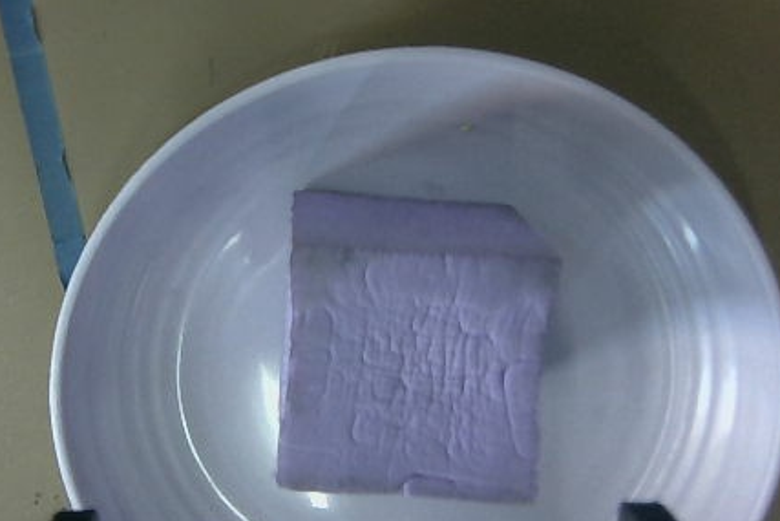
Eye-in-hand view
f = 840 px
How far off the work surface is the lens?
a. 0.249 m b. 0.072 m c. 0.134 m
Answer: a
